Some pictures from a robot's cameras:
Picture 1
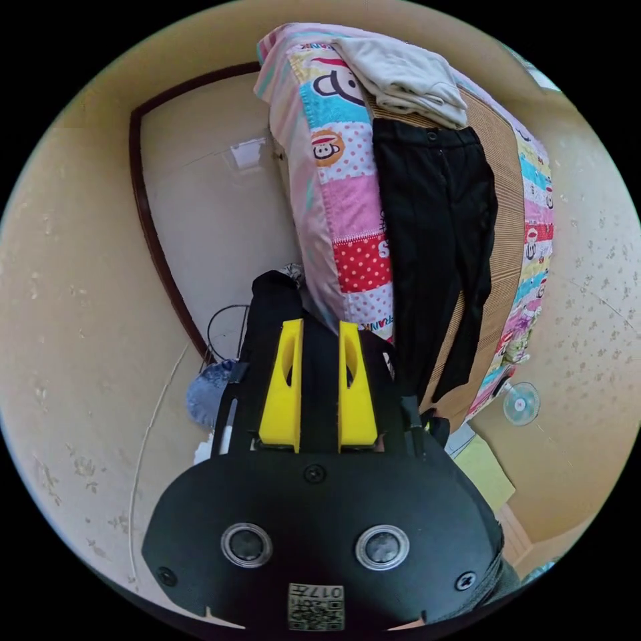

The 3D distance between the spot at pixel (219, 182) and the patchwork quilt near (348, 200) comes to 78 centimetres.
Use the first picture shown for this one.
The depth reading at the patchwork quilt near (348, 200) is 31 centimetres.
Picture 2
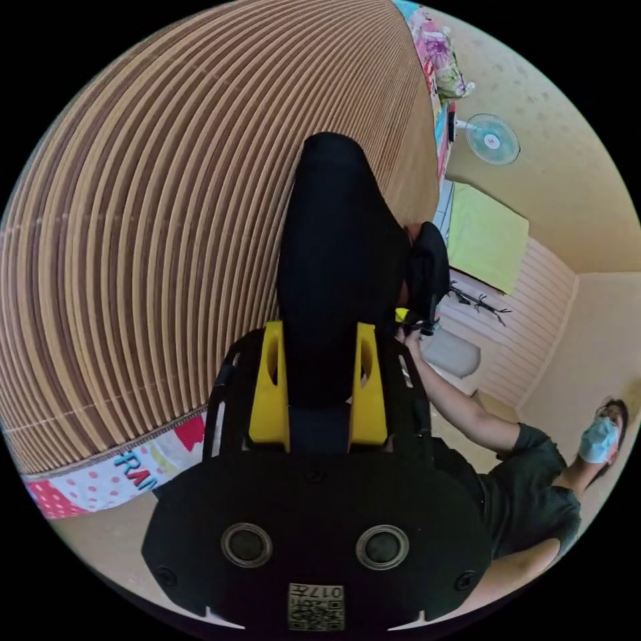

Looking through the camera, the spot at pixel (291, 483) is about 4 centimetres away.
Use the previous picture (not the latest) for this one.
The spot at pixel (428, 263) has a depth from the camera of 39 centimetres.
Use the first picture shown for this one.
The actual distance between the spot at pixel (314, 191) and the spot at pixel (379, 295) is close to 26 centimetres.
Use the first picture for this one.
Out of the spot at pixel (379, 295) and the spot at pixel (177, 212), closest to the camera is the spot at pixel (379, 295).
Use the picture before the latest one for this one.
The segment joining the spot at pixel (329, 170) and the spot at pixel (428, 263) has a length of 30 centimetres.
